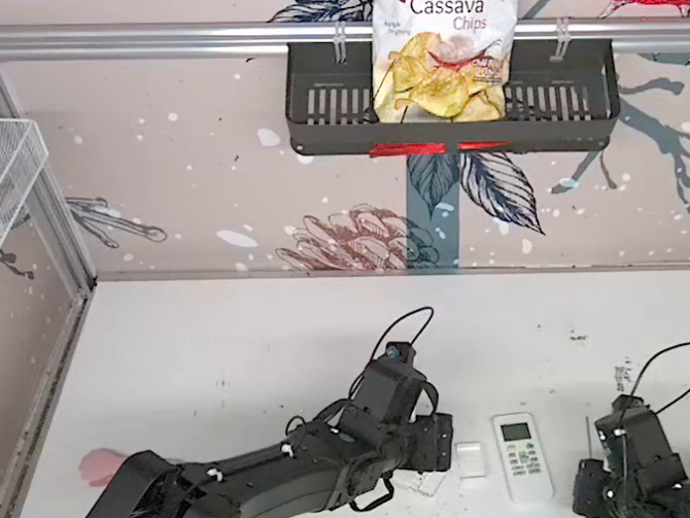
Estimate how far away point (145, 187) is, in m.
1.145
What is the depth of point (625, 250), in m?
1.258
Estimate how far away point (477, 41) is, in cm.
87.3
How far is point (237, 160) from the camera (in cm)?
112.5
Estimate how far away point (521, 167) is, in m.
1.145
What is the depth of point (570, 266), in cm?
126.2
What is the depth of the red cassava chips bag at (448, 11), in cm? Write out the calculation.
Edge pixels: (374, 11), (522, 11)
True span ≈ 17.2 cm
Span in pixels = 522 − 374 = 148 px
Focal length ≈ 750 px
Distance = focal length × true span / span in pixels = 750 × 17.2 / 148 = 87.2 cm
